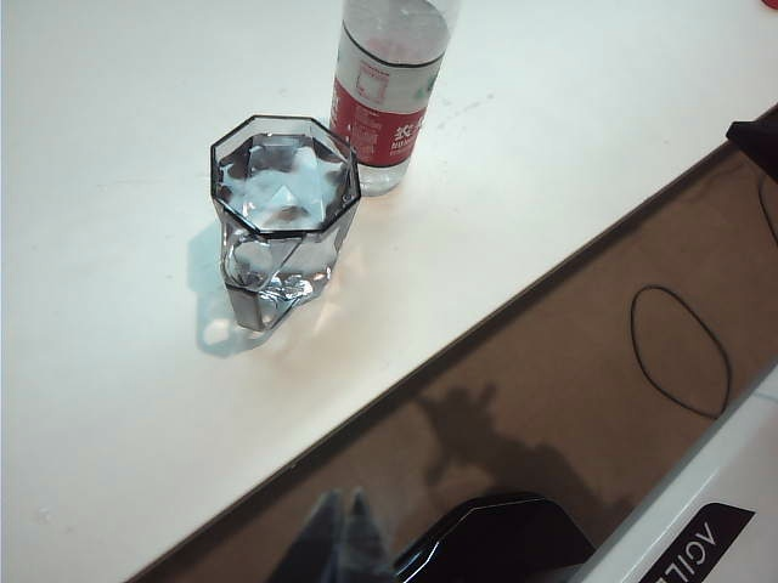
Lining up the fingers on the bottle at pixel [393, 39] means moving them 0.3 centimeters right and 5.4 centimeters up.
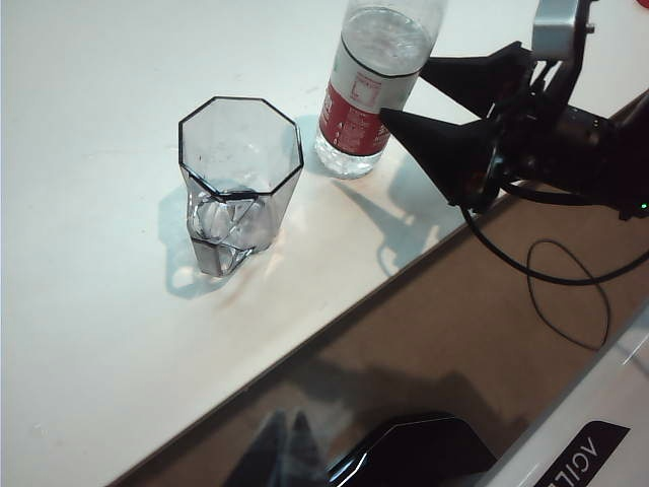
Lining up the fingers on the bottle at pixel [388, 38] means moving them 4.3 centimeters right and 5.1 centimeters up.
